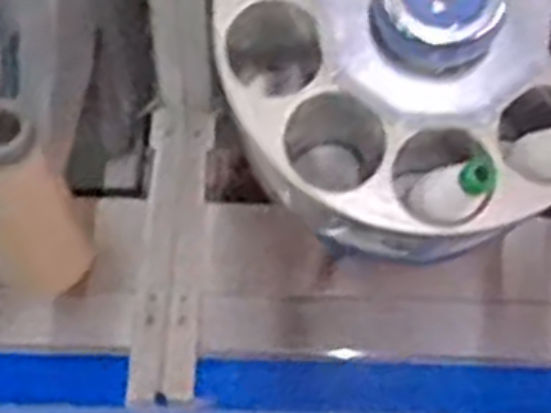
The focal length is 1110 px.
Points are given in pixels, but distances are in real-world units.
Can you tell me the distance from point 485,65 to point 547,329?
701mm

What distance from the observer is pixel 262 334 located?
4.179ft

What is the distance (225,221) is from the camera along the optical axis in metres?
1.26

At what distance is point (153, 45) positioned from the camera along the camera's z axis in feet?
3.90

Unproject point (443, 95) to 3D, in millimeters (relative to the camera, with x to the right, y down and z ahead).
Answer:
(93, -62, 612)

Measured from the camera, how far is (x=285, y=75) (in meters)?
0.79

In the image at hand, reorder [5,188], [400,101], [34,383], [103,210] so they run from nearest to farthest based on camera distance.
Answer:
[400,101], [5,188], [34,383], [103,210]

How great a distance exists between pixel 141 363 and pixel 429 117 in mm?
598

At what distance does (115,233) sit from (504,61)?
79.1 cm

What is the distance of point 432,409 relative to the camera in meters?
1.18

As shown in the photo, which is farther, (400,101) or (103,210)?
(103,210)

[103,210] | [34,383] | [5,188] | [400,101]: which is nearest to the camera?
[400,101]

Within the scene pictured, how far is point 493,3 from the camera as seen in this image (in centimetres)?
59.4

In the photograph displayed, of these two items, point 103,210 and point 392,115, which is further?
point 103,210

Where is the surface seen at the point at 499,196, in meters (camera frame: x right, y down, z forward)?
(0.128, -0.006, 0.624)

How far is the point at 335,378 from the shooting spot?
1240 mm

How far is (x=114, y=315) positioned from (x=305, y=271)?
0.22m

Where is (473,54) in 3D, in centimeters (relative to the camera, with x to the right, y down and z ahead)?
(11.0, -8.4, 60.6)

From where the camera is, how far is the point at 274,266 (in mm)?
1271

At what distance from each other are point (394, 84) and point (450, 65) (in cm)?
3.4

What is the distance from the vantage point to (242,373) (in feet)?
4.11

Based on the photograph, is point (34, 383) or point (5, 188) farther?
point (34, 383)

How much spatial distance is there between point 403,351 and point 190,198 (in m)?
0.30
